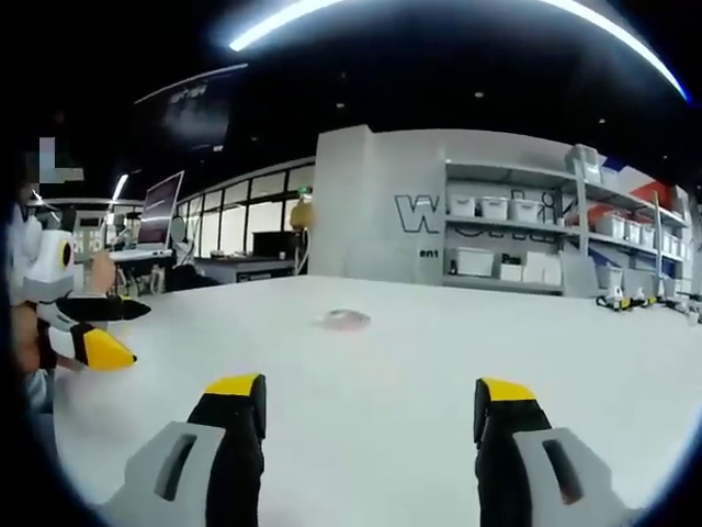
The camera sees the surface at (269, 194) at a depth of 398.9 centimeters.
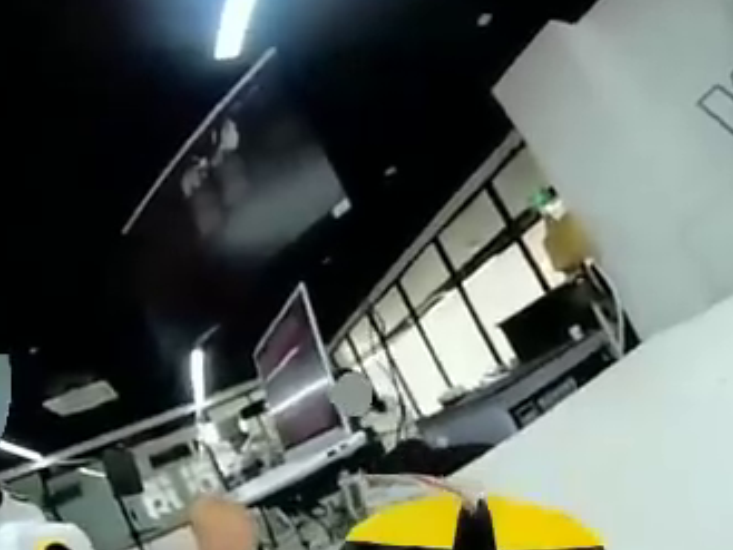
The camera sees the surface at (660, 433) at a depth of 38.3 centimeters.
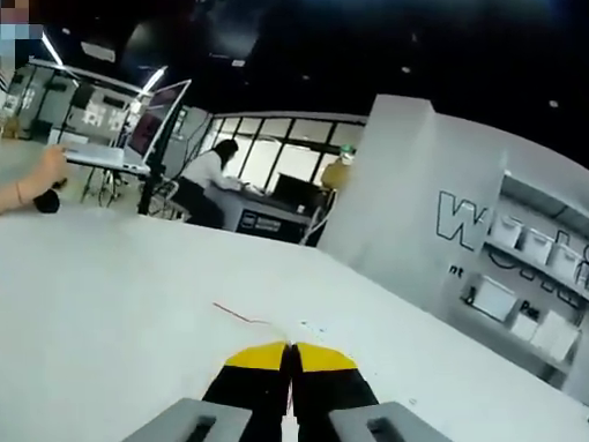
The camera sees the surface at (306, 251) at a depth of 105.0 centimeters.
